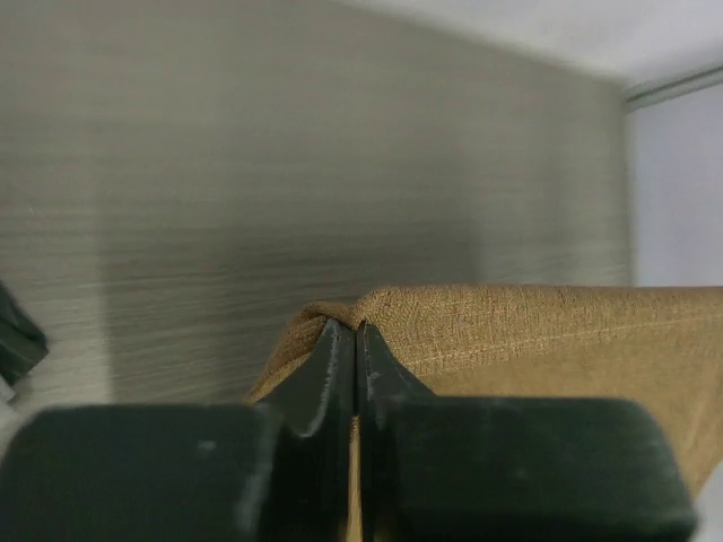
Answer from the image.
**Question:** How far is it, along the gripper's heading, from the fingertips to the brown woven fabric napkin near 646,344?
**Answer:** approximately 4.0 cm

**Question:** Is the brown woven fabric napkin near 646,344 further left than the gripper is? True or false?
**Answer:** false

